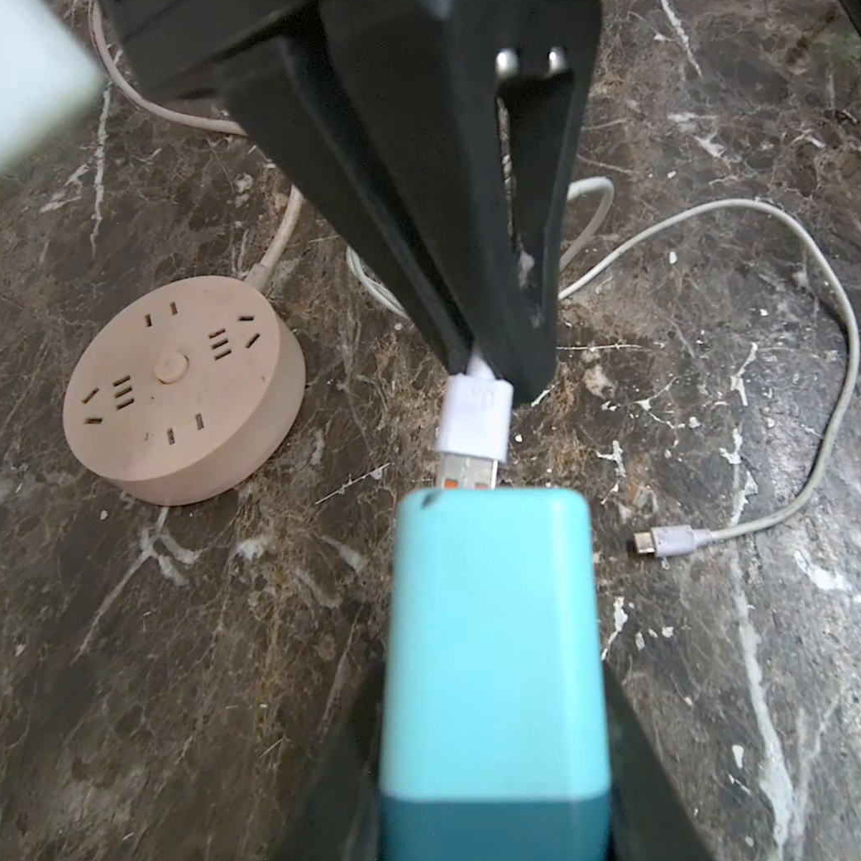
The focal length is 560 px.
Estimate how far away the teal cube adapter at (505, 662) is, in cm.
6.8
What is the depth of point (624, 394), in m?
0.248
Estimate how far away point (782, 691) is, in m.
0.187
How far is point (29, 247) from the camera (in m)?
0.353
